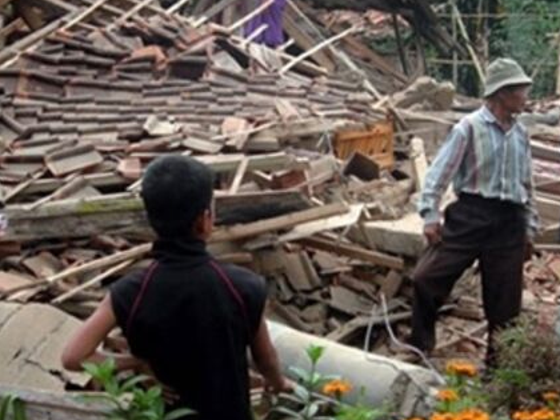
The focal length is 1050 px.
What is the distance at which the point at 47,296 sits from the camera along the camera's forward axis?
587cm

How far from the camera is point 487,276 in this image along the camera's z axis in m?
5.61

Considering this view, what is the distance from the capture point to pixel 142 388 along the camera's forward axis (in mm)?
3289

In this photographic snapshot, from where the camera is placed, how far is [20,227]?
6.04 meters

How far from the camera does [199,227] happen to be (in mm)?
3001

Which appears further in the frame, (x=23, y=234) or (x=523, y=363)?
(x=23, y=234)

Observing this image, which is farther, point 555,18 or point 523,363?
point 555,18

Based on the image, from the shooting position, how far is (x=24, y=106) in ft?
25.7

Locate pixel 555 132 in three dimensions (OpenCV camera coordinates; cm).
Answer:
(280, -79, 1076)

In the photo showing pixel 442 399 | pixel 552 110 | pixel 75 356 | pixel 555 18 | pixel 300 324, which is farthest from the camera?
pixel 555 18

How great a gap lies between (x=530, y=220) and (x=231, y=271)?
2986mm

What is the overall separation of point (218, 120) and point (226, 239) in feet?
5.93

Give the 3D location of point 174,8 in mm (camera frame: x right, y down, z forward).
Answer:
(-1118, -2125, 11008)

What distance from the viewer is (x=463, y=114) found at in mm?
11197

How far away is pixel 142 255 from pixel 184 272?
3224 millimetres

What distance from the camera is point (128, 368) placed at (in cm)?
335

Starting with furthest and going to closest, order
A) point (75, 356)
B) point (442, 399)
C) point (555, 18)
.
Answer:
point (555, 18) → point (442, 399) → point (75, 356)

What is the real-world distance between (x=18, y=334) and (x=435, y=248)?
2227 mm

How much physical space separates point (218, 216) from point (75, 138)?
5.25 ft

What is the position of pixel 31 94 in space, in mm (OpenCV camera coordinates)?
(-1944, -906, 8141)

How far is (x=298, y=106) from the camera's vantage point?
8636 millimetres

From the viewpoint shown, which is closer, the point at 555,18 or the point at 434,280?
the point at 434,280

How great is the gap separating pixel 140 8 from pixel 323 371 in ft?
20.8
